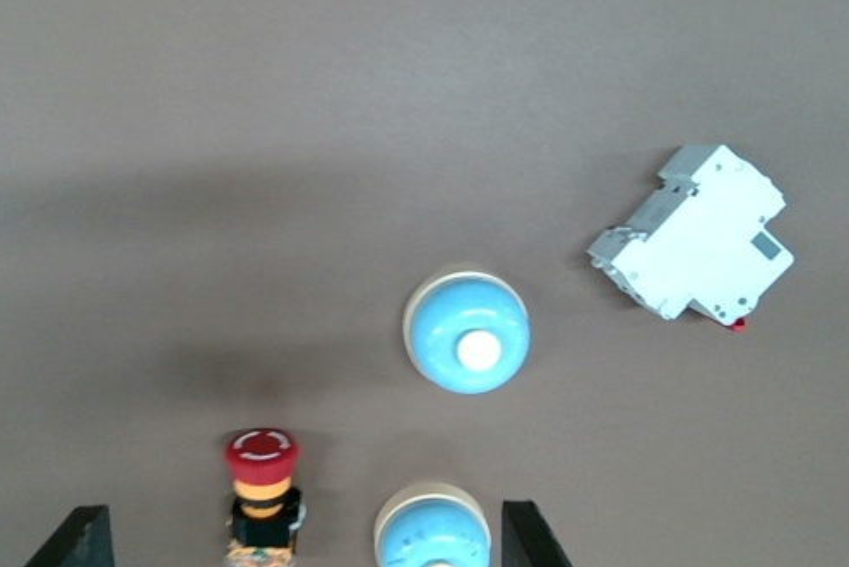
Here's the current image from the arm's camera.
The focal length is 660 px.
Which piece, left or right, would the red button located at (261, 458) land in if the picture were sliced top to bottom at a point between the white breaker and the red button located at (261, 458)?
A) right B) left
B
Pick true or false: the red button located at (261, 458) is to the right of the white breaker.
A) true B) false
B
In a smallest-to-largest lineup, would putting the red button located at (261, 458) after the white breaker be a mistake?
A) no B) yes
B
Is it false that the white breaker is bigger than the red button located at (261, 458) in real life?
A) no B) yes
A
